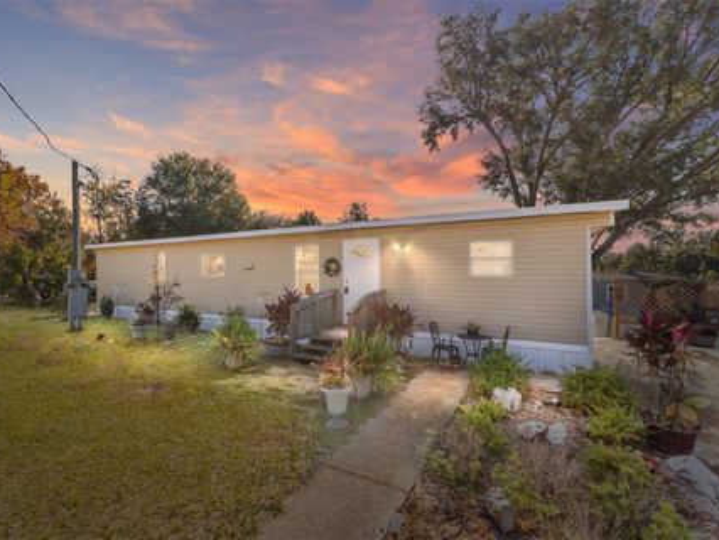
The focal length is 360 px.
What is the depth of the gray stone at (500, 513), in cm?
285.0
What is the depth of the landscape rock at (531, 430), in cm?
430.9
